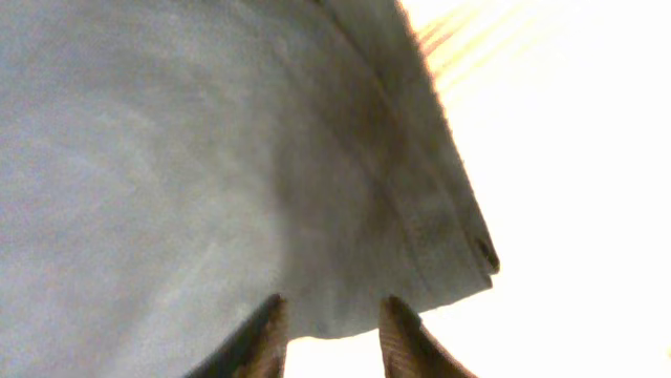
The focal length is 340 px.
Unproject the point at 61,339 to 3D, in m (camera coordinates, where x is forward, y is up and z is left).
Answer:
(0.195, -0.088, 0.157)

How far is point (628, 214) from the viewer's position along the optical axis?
119mm

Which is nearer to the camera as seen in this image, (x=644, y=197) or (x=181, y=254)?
(x=644, y=197)

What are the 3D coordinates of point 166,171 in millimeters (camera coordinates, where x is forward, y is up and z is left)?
(136, 7, 67)

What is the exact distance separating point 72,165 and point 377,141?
12.7 centimetres

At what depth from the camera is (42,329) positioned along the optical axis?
0.636ft

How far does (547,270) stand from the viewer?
5.23 inches

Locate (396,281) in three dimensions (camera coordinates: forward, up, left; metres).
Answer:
(0.143, -0.040, -0.027)

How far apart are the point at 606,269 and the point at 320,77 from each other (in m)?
0.13

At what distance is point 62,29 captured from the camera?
0.12 m

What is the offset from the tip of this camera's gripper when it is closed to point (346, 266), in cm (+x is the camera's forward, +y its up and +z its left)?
(4.8, 0.2, -0.6)

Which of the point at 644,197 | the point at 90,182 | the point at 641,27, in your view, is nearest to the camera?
the point at 641,27

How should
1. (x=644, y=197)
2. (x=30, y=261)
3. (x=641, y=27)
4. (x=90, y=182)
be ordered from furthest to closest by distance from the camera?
1. (x=30, y=261)
2. (x=90, y=182)
3. (x=644, y=197)
4. (x=641, y=27)

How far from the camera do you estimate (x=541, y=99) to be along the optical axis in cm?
10.6

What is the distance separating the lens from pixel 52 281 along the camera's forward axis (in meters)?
0.17

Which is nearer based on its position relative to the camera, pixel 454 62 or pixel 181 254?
pixel 454 62

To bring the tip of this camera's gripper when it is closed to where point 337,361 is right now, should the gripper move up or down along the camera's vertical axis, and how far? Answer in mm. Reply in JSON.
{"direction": "down", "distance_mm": 52}

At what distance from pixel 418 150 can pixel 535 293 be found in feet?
0.26

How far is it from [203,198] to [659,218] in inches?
6.63

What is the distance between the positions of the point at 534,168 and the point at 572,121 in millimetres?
18

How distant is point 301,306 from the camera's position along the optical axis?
0.15 meters

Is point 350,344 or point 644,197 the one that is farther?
point 350,344

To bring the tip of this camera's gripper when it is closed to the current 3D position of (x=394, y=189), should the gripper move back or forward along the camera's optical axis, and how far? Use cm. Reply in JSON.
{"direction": "forward", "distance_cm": 3.1}

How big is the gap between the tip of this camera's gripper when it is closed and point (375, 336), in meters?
0.07

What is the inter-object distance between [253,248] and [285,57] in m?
0.08

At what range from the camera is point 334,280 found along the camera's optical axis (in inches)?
5.77

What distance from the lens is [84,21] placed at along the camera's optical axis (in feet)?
0.38
